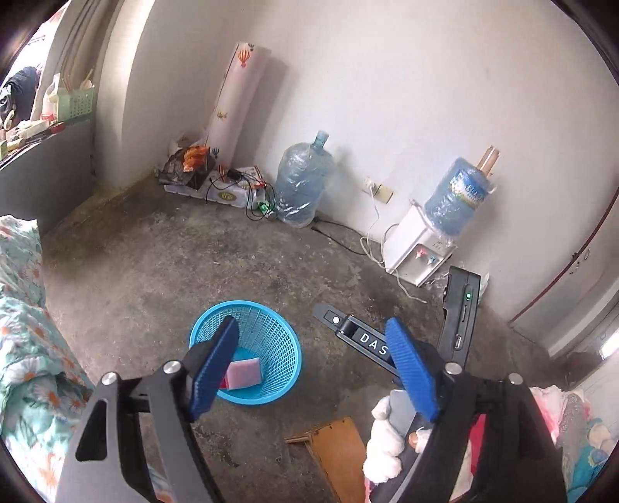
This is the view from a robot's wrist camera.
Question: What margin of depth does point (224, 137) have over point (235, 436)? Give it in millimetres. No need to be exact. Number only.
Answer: 546

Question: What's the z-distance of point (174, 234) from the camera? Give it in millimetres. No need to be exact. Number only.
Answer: 872

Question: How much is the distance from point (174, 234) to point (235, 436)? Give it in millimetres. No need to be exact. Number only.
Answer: 784

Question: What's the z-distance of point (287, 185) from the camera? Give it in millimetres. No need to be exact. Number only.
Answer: 1136

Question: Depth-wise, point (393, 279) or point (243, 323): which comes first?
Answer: point (243, 323)

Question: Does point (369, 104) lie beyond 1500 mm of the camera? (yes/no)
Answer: no

